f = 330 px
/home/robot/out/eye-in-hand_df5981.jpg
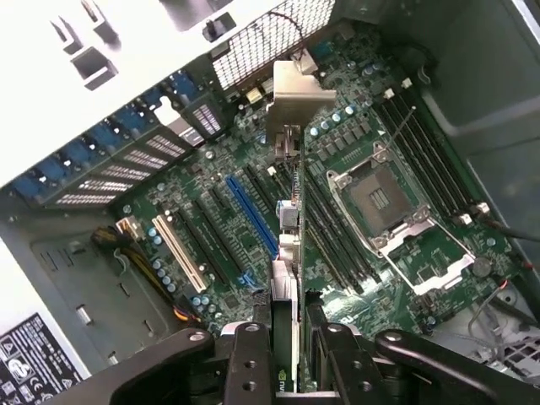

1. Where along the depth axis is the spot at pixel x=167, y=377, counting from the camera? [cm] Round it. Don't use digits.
Nine centimetres
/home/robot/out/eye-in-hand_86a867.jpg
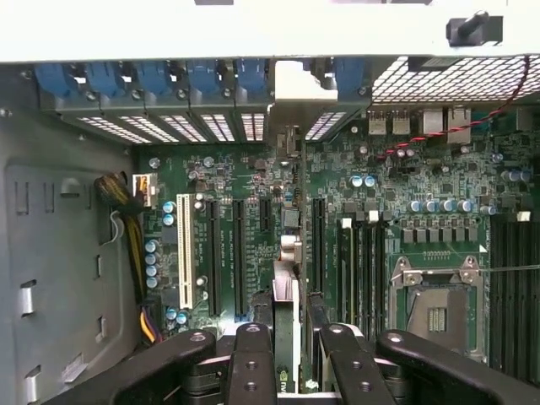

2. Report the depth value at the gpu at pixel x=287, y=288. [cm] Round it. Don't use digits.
Fourteen centimetres
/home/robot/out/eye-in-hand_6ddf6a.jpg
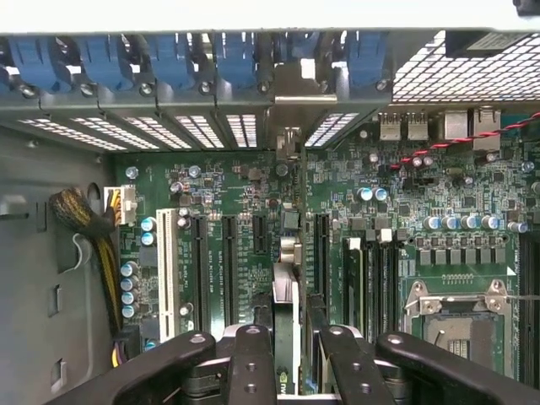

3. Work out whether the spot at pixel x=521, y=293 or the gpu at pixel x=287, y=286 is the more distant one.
The spot at pixel x=521, y=293
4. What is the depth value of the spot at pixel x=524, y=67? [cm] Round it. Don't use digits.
Fourteen centimetres
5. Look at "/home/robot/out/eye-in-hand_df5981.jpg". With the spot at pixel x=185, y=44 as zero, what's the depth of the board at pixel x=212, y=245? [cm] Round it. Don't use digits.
Fifteen centimetres
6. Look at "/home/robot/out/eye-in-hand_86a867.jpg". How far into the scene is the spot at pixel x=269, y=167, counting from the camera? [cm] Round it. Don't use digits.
Twenty-six centimetres
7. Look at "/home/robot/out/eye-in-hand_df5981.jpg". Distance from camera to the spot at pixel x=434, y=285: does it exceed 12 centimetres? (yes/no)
Yes
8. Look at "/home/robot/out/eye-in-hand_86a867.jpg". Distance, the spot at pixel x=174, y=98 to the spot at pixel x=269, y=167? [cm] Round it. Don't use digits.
Twelve centimetres
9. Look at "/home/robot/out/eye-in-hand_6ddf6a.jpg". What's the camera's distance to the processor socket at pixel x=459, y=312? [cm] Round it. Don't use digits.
Twenty-three centimetres
